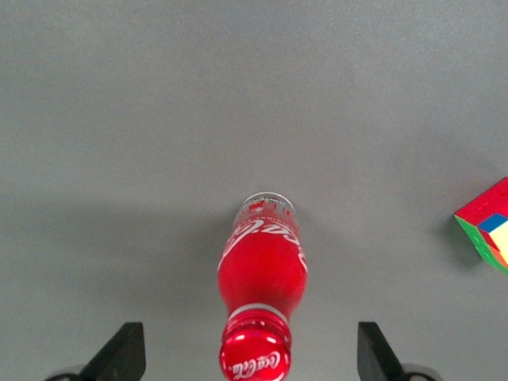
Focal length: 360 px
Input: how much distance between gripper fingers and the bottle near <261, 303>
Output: ~1.6 centimetres
